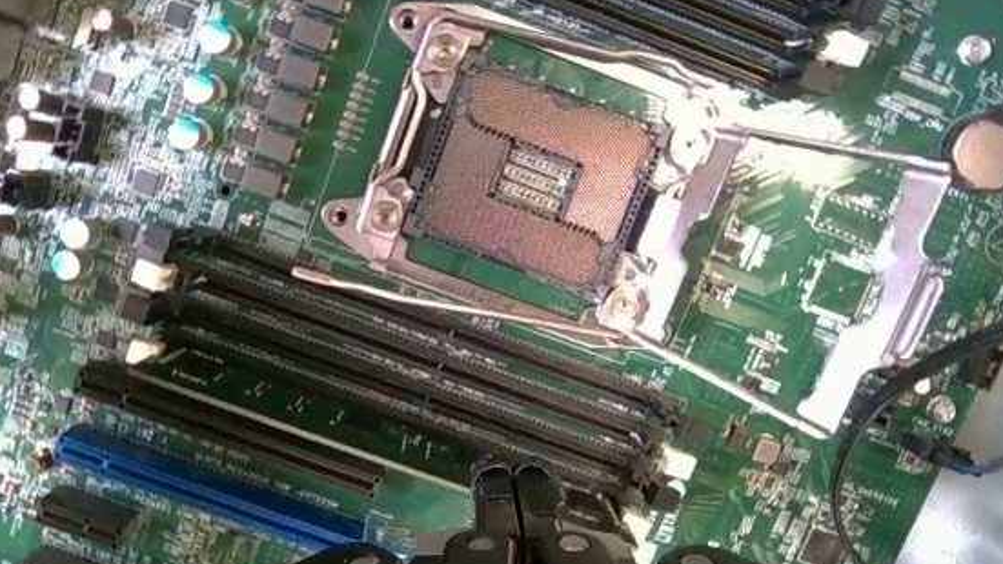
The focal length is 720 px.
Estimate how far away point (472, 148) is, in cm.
19.4
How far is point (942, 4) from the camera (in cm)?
19.0
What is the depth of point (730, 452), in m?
0.208
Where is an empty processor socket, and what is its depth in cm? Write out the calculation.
Pixel: (534, 182)
Edge pixels: (427, 143), (636, 211)
Span in the image = sqrt((636 - 427)**2 + (211 - 143)**2) = 220 px
True span ~ 6.0 cm
Distance from the camera = focal length * true span / span in the image = 720 * 6.0 / 220 = 19.6 cm
